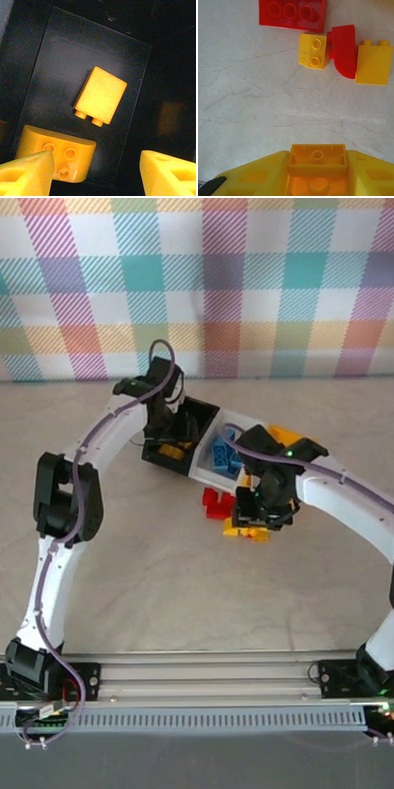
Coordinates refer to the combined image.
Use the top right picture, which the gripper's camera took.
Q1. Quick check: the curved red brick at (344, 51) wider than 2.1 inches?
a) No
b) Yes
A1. a) No

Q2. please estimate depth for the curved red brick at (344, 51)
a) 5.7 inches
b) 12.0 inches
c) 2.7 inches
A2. a) 5.7 inches

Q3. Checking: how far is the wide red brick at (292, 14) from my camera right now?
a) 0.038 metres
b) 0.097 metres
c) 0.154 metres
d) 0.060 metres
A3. c) 0.154 metres

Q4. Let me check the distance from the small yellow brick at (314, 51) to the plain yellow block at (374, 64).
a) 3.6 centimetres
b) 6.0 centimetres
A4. b) 6.0 centimetres

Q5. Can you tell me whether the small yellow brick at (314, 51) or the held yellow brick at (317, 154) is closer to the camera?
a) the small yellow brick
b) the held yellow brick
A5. b) the held yellow brick

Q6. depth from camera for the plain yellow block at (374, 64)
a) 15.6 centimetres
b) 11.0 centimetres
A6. a) 15.6 centimetres

